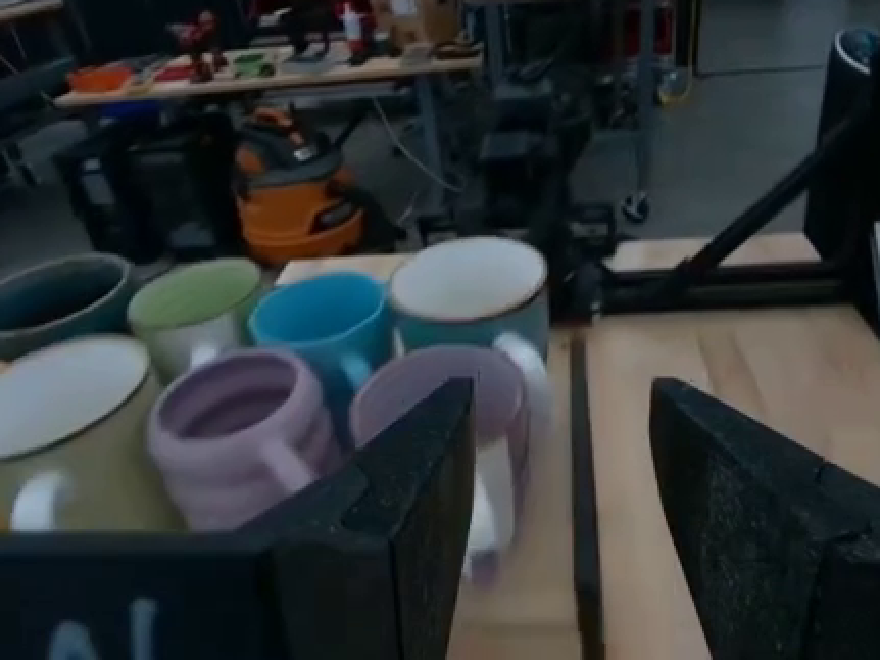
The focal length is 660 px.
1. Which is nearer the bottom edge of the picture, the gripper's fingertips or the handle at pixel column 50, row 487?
the handle at pixel column 50, row 487
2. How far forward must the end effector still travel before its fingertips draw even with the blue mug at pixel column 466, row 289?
26.8 centimetres
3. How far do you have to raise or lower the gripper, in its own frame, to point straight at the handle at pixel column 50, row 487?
12.6 centimetres down
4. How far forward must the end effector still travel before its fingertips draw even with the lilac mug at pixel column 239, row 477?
17.1 centimetres
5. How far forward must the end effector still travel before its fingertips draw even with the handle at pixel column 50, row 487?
15.2 centimetres
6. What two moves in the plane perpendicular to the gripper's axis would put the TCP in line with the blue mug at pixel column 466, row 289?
4.0 centimetres left / 7.1 centimetres down
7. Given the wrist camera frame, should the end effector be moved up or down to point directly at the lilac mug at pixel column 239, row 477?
down
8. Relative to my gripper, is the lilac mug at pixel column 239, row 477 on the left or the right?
left
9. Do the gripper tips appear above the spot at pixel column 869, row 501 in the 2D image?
yes
